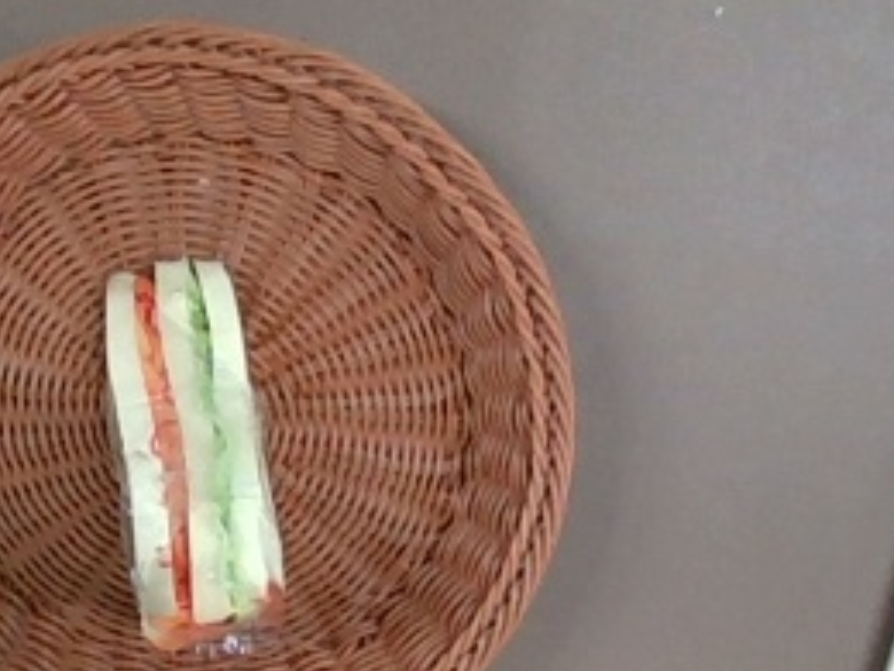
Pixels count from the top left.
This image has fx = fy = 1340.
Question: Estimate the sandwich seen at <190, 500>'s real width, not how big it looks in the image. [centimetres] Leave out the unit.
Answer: 4.9

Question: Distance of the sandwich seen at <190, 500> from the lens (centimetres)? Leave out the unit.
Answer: 46.1

